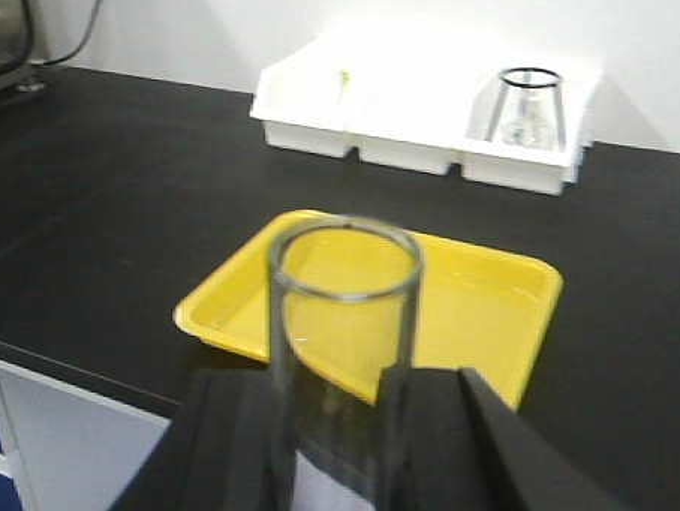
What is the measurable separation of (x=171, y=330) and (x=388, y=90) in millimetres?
571

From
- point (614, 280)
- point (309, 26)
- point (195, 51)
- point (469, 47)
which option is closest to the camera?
point (614, 280)

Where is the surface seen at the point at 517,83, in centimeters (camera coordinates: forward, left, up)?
(100.4, -24.2, 23.5)

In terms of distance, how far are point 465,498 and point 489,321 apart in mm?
677

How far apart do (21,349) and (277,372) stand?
0.710 meters

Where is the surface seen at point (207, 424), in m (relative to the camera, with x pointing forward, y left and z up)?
(0.105, 0.019, -0.024)

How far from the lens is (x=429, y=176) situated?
3.460ft

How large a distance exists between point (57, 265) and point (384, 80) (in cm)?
55.3

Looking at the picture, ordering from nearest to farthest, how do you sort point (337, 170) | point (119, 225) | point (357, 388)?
point (357, 388), point (119, 225), point (337, 170)

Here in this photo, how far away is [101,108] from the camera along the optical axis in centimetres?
132.1

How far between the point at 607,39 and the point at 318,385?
110.1cm

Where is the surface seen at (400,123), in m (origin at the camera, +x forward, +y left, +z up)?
(1.195, -0.099, 0.214)

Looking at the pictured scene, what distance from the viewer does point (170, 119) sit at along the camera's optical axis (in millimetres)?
1270

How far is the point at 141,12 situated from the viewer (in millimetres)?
1394

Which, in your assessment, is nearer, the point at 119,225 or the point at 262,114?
the point at 119,225

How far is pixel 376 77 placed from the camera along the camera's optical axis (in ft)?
3.616

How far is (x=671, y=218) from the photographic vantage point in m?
0.936

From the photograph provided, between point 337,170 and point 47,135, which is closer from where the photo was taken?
point 337,170

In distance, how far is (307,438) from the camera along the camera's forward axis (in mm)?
108

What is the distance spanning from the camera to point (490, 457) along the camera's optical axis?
9.6 centimetres

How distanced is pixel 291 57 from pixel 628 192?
553 millimetres

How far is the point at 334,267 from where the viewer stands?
3.90 inches

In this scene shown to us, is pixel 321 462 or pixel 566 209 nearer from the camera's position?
pixel 321 462
